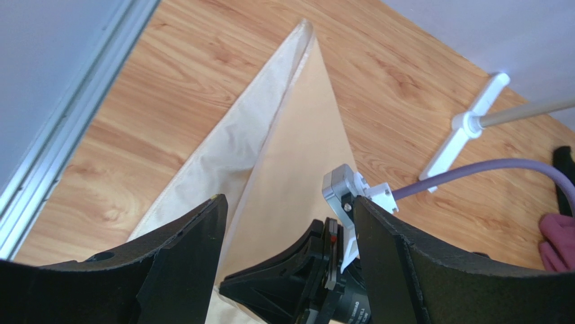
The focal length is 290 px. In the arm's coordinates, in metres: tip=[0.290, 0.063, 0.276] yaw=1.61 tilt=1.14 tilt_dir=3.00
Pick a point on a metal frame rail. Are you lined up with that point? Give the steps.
Metal frame rail: pixel (61, 128)
Spot straight below the gripper: (220, 221)
Gap right in the image ≈ -0.211 m
Gap up in the image ≈ 0.116 m
Image right, in the arm's axes = (cos(yaw), sin(yaw)) = (cos(1.61), sin(1.61)) = (-0.039, 0.999)
Image up, in the arm's axes = (-sin(yaw), cos(yaw)) = (-0.999, -0.039)
Move = gap right · image right + gap up · image up = -0.211 · (-0.039, 0.999) + 0.116 · (-0.999, -0.039) = (-0.108, -0.215) m
New position = tip + move = (0.290, 0.063) + (-0.108, -0.215) = (0.182, -0.152) m
Length of the move = √((-0.108)² + (-0.215)²) = 0.241 m
Lined up (within 0.02 m)? 0.241 ≥ 0.02, so no
